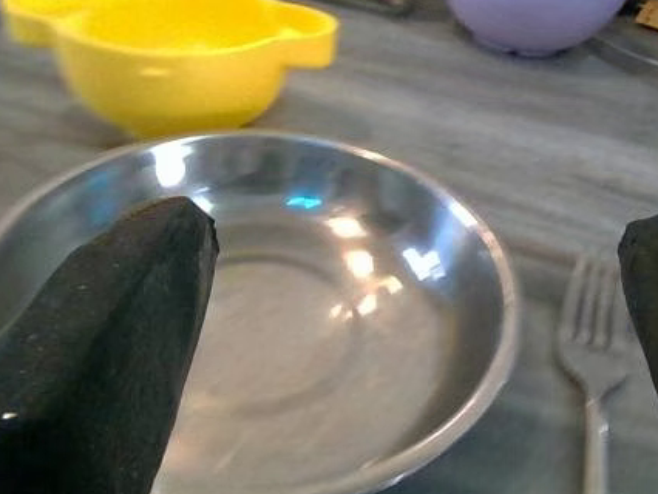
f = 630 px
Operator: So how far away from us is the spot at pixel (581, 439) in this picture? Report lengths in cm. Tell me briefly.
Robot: Maybe 18.4 centimetres.
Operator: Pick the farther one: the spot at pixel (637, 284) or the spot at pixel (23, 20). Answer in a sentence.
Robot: The more distant is the spot at pixel (23, 20).
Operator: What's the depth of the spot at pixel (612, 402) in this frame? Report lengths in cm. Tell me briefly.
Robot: Maybe 19.5 centimetres.
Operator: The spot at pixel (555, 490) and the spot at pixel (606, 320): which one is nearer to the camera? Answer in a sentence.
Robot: The spot at pixel (555, 490) is closest.
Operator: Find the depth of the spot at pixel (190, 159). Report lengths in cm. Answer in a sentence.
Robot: Its depth is about 23.9 centimetres.
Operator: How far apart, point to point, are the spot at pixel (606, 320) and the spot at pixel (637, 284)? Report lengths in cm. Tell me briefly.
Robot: Roughly 14.2 centimetres in a straight line.
